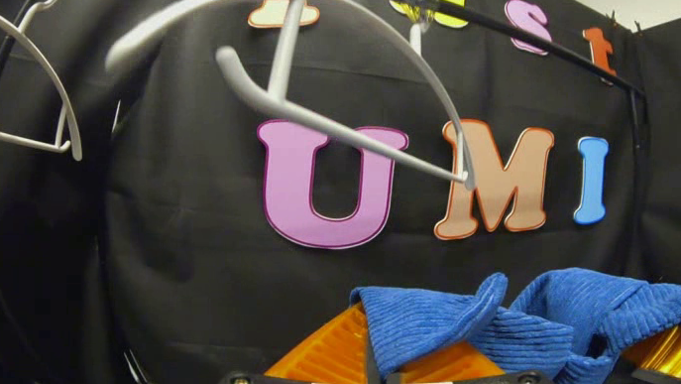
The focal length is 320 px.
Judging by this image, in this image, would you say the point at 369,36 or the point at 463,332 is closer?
the point at 463,332

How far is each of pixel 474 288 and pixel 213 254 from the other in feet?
1.80

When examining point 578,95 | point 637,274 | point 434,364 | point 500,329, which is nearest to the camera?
point 434,364

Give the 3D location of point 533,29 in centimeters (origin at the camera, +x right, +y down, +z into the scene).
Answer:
(55.8, -53.0, 68.1)

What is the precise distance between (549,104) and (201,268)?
36.25 inches

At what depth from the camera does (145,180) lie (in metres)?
0.55

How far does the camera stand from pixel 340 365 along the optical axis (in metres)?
0.09

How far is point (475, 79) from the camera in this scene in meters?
0.64

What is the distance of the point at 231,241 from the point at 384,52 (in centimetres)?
54.3

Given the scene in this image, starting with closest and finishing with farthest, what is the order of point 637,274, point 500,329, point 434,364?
point 434,364, point 500,329, point 637,274

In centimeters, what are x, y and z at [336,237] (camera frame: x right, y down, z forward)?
(-0.9, 10.0, 60.5)

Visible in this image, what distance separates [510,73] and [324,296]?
72.5 centimetres

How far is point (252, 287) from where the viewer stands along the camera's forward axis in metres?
0.58

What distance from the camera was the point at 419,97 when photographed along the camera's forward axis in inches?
24.59

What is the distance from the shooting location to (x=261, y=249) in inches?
23.25

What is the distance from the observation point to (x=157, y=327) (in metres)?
0.54

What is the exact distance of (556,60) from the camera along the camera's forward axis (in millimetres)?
674

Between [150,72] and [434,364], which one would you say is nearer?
[434,364]

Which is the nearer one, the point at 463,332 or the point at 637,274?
the point at 463,332

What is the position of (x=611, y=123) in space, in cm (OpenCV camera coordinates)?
(83.2, -21.3, 69.3)

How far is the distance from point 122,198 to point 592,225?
1.14m

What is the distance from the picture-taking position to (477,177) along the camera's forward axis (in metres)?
0.61

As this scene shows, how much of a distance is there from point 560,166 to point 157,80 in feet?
3.19
